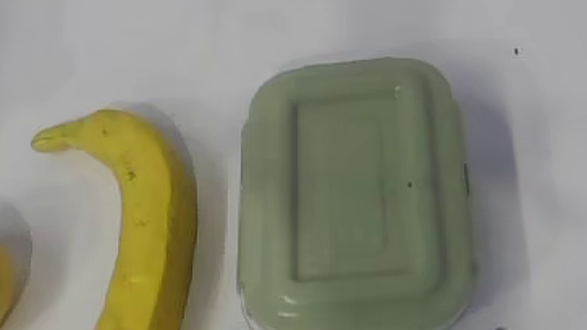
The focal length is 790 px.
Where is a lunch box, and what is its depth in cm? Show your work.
Pixel: (356, 198)
Opposite edges: (239, 213), (470, 202)
Span in pixels = √((470 - 239)² + (213 - 202)²) = 231 px
True span ≈ 10.6 cm
Distance = focal length · true span / span in pixels = 790 · 10.6 / 231 = 36.3 cm
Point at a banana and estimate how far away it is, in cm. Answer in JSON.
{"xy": [139, 272], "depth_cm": 38.0}
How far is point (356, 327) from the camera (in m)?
0.336
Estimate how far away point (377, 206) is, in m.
0.356
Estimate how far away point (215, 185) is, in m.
0.438
